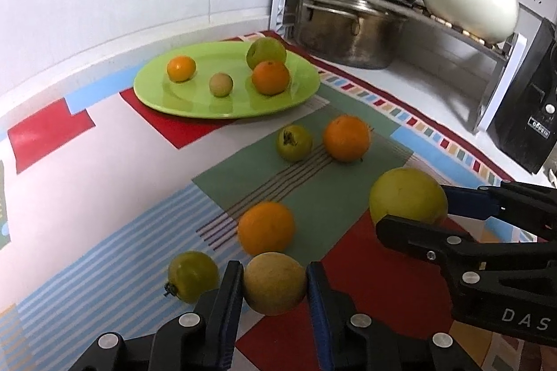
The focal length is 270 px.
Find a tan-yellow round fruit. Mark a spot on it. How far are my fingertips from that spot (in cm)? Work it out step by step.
Where the fingertips would meet: at (274, 270), depth ≈ 13.1 cm
Tan-yellow round fruit: at (273, 279), depth ≈ 10.4 cm
Ahead = object depth - fingertip depth = 10.4 - 13.1 = -2.7 cm
Right of the fingertips ≈ 0.0 cm
Down from the fingertips ≈ -0.3 cm
Distance = √(ahead² + right² + down²) = √((-2.7)² + 0.0² + (-0.3)²) = 2.7 cm
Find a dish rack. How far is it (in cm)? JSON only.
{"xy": [412, 12], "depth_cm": 27.2}
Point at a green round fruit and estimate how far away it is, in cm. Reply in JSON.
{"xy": [192, 270], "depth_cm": 13.3}
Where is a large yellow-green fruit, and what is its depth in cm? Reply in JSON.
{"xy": [410, 193], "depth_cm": 14.3}
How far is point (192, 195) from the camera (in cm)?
19.4
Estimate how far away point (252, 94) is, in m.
0.288
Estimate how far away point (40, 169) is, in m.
0.194
